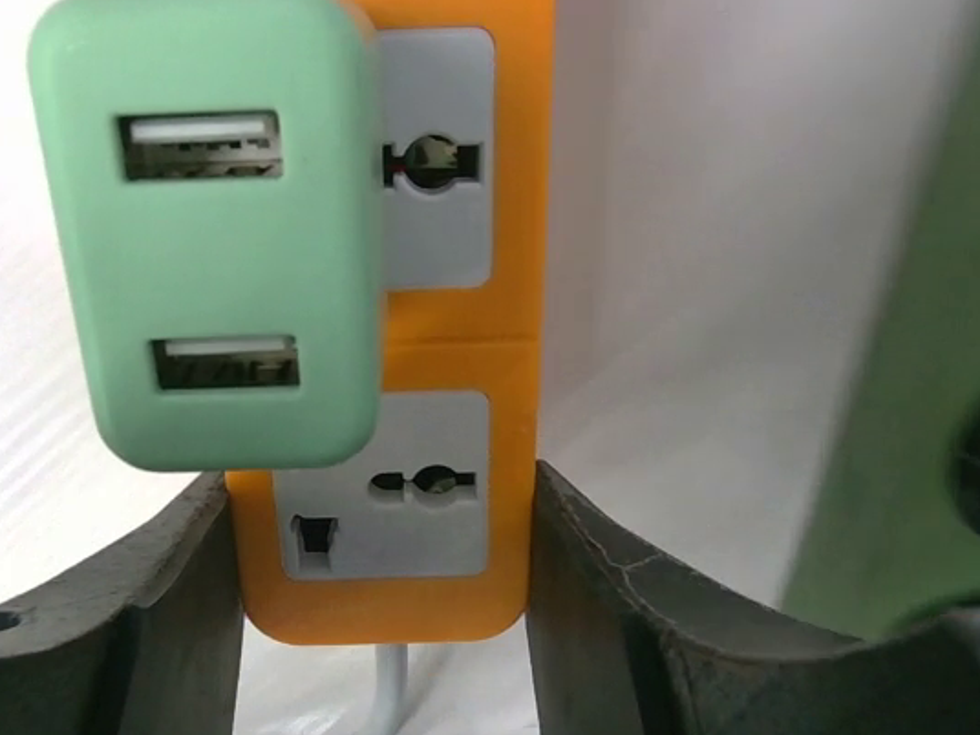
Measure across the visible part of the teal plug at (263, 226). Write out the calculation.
Real size ≈ 3.1 cm
Endpoints: (58, 235), (380, 222)
Apparent size = sqrt((380 - 58)^2 + (235 - 222)^2) = 322 px
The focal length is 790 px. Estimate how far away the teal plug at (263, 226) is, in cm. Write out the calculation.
Distance = focal length * real size / apparent size = 790 * 3.1 / 322 = 7.6 cm
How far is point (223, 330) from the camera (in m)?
0.080
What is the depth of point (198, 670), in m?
0.096
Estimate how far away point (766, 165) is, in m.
0.137
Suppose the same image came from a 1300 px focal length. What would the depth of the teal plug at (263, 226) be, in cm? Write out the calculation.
Distance = focal length * real size / apparent size = 1300 * 3.1 / 322 = 12.5 cm
